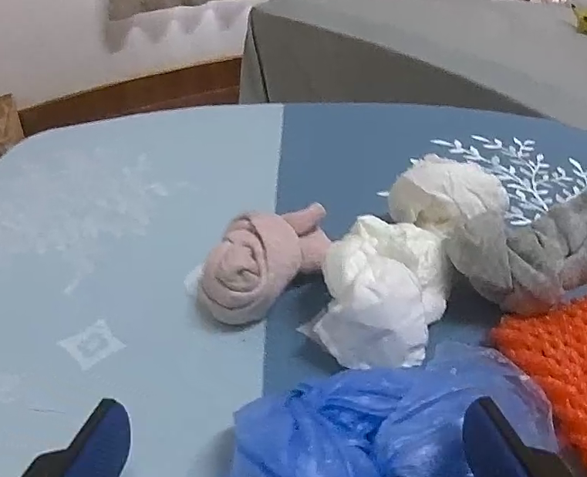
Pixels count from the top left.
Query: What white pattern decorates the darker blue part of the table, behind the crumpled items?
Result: Leafy branches
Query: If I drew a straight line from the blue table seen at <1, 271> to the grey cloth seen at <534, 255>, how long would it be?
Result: ~0.280 metres
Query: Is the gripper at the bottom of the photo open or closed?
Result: Open
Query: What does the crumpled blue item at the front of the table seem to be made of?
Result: It seems to be made of thin, translucent plastic.
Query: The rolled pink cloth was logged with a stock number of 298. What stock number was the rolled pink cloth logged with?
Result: The rolled pink cloth was logged with stock number 298.
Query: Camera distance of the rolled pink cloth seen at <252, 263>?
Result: ~0.188 metres
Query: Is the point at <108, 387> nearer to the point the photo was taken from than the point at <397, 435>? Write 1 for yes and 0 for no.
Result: 0
